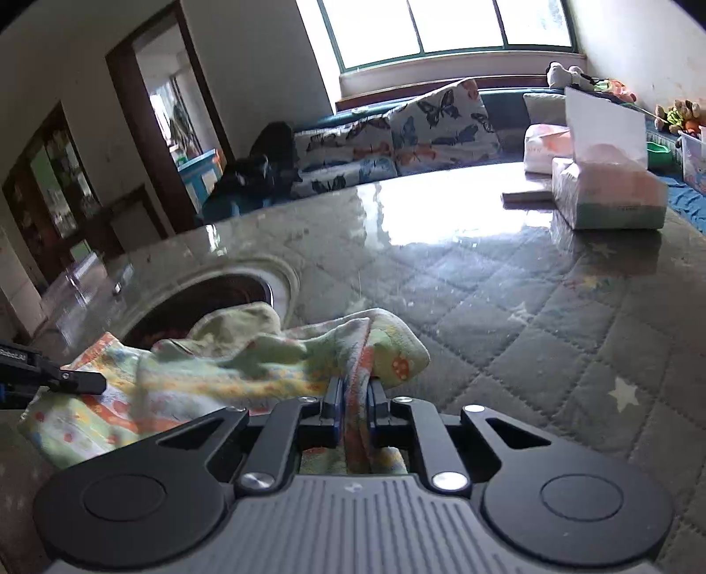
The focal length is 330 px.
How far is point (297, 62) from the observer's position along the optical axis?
5.302 feet

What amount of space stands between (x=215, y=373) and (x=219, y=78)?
91.66 inches

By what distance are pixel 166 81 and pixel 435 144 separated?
360.7 cm

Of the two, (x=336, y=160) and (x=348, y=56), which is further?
(x=348, y=56)

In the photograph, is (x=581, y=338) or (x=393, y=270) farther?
(x=393, y=270)

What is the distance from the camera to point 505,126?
1.521 metres

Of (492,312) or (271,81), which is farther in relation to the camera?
(271,81)

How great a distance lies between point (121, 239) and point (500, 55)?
12.207 ft

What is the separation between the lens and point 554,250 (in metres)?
0.257

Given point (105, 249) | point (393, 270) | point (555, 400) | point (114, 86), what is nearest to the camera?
point (555, 400)

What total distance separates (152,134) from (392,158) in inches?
79.98

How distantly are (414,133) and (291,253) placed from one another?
154.0cm

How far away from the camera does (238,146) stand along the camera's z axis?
2006mm

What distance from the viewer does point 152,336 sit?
338 millimetres

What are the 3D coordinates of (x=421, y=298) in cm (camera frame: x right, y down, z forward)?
(5.4, -0.6, 25.5)

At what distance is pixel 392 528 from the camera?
4.4 centimetres

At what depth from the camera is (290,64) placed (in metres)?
1.629

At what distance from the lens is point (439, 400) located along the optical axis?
178 mm

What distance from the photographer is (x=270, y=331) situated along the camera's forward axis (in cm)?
25.1

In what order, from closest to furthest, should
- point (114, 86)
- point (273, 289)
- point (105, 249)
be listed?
point (273, 289)
point (114, 86)
point (105, 249)

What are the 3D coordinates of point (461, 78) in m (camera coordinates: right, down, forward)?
(0.821, -1.718, 1.938)

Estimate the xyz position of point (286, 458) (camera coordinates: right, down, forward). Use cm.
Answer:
(-1.5, 3.3, 6.6)

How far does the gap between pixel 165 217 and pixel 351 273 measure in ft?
9.227
